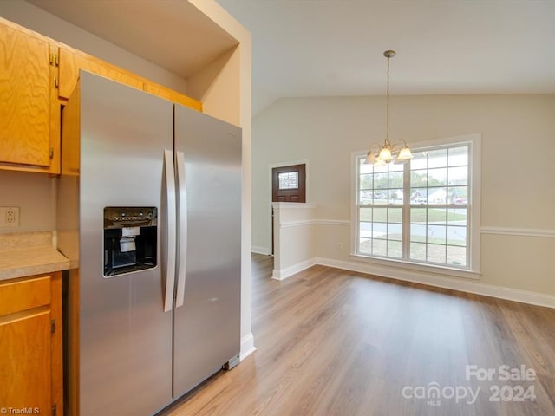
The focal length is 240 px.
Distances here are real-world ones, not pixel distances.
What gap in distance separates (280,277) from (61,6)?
12.1 ft

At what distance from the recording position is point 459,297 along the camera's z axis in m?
3.14

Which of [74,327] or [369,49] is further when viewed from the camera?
[369,49]

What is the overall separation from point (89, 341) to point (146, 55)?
2.08m

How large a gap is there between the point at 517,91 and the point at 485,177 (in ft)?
3.48

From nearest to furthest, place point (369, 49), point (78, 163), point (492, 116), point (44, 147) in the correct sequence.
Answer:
point (78, 163), point (44, 147), point (369, 49), point (492, 116)

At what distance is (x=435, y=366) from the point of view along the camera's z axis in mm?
1822

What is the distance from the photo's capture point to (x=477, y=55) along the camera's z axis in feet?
7.39

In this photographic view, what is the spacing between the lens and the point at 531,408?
1464 millimetres

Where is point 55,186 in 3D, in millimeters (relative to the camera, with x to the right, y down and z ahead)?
(-1473, -141, 1571)

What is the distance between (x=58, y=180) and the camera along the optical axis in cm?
153

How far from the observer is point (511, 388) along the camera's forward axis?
162cm

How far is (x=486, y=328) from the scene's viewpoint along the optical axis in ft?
7.80

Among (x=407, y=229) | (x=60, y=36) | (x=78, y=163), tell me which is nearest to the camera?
(x=78, y=163)

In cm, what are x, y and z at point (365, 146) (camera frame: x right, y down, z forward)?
(156, -110, 420)

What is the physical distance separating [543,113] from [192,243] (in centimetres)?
421

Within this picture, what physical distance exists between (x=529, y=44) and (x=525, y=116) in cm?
144

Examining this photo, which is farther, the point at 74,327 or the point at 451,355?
the point at 451,355

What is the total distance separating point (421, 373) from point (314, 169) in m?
3.73

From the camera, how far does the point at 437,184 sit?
11.9 feet

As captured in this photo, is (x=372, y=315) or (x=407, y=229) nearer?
(x=372, y=315)

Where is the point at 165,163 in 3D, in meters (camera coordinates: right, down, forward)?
(-0.61, -0.24, 1.29)

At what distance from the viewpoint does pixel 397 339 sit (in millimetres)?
2184
